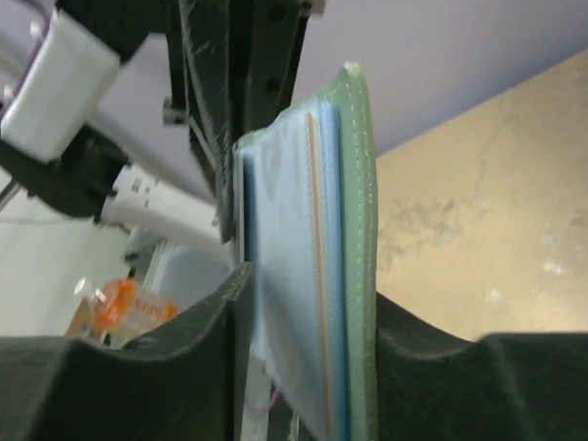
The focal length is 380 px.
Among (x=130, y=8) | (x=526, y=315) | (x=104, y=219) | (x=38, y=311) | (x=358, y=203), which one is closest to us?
(x=358, y=203)

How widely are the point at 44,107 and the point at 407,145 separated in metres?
0.55

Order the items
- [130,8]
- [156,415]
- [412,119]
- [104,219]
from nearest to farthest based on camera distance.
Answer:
1. [156,415]
2. [130,8]
3. [104,219]
4. [412,119]

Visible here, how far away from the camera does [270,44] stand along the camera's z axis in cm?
18.2

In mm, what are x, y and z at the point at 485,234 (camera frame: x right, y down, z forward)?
(250, 18, 490)

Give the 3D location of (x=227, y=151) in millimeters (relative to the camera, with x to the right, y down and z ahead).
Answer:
(-33, -34, 189)

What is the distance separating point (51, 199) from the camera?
0.43 m

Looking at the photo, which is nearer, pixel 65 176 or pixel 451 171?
pixel 65 176

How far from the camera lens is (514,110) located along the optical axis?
1.889 ft

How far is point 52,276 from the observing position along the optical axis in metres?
2.56

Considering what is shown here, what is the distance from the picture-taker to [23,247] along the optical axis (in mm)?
2483

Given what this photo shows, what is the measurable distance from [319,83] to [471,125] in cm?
26.2

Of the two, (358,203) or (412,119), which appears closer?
(358,203)

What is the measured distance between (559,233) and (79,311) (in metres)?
2.92

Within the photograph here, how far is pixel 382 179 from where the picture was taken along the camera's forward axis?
0.68 metres

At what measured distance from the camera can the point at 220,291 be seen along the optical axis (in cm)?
10.7

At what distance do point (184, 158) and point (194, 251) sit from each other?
0.878 ft

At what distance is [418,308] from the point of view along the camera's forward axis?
1.613ft

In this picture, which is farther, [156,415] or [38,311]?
[38,311]

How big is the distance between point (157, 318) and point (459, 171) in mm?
632

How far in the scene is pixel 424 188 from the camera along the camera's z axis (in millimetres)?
604

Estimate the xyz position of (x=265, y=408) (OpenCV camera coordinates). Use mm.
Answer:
(-41, 272, 542)

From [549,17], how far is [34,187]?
0.73 metres
